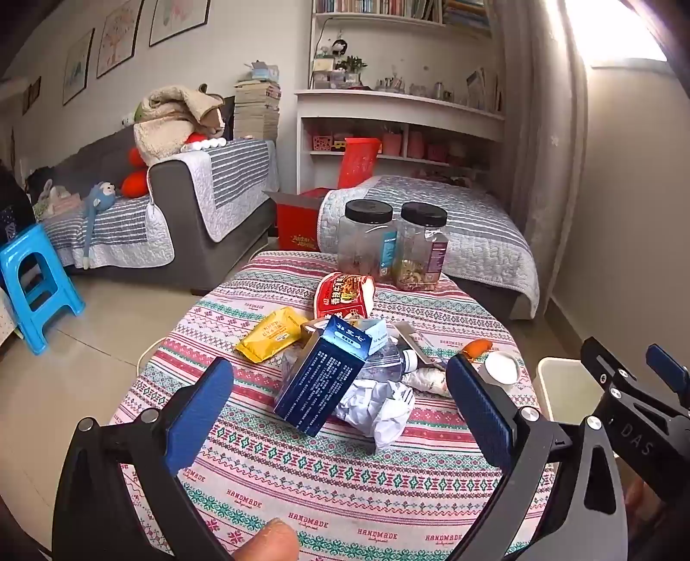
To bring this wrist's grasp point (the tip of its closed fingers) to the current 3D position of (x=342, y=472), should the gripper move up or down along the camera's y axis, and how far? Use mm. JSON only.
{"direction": "down", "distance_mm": 169}

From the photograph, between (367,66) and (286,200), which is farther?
(367,66)

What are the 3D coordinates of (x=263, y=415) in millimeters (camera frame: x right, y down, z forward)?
(-96, 163, 295)

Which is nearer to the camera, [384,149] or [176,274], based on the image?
[176,274]

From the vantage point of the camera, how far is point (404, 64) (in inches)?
41.25

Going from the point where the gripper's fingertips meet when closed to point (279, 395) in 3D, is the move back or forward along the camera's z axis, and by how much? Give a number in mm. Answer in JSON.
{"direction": "forward", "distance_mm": 149}

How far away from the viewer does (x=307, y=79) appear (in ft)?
3.650

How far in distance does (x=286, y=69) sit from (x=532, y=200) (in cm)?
134.2

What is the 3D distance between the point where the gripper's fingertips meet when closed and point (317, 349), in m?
0.141

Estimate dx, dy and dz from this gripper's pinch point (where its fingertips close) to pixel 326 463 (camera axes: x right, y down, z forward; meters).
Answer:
(-0.014, 0.163, 0.118)

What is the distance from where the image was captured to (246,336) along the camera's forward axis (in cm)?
39.2

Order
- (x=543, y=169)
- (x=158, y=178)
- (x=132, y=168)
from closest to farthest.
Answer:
(x=543, y=169), (x=158, y=178), (x=132, y=168)

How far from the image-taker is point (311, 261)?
60.7 cm

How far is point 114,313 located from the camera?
77.5 centimetres

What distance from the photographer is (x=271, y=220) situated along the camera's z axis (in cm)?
137.3

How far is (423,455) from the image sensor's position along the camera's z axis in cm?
25.4

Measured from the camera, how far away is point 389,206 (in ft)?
1.639

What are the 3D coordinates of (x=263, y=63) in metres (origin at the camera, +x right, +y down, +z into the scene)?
(-0.376, -1.095, 0.932)

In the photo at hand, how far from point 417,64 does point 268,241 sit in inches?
51.02

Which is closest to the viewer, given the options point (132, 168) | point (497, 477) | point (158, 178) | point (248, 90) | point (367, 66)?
point (497, 477)

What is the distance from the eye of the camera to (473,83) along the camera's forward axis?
98.3cm

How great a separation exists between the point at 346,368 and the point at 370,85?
1437 mm

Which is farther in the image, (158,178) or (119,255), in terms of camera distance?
(119,255)

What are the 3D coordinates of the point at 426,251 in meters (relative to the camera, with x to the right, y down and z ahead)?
(0.165, -0.065, 0.489)

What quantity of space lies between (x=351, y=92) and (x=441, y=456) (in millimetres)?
1099

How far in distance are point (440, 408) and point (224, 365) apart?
305 mm

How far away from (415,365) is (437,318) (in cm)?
15.7
